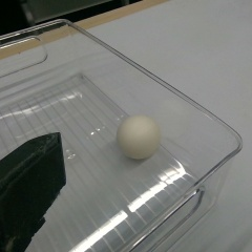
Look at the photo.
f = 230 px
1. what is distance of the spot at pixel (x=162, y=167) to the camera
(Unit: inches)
Roughly 8.5 in from the viewpoint.
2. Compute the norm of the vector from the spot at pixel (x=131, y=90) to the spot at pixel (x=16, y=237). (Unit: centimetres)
19.3 cm or so.
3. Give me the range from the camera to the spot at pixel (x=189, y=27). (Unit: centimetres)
That's 41.7 cm.
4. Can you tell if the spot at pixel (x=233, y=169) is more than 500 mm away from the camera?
nope
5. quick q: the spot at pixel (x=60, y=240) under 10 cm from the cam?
nope
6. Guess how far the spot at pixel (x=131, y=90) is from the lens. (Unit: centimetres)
24.2 cm.
